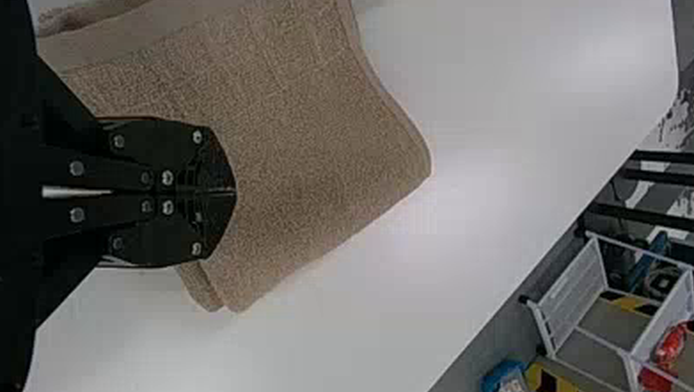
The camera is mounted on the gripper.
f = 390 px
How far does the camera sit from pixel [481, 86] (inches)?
14.6
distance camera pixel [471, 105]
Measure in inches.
14.5
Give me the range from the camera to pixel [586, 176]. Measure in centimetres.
49.0
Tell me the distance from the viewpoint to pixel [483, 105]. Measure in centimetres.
37.5
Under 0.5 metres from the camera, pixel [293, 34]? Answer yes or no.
yes
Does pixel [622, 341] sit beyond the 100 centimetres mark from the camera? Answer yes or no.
yes
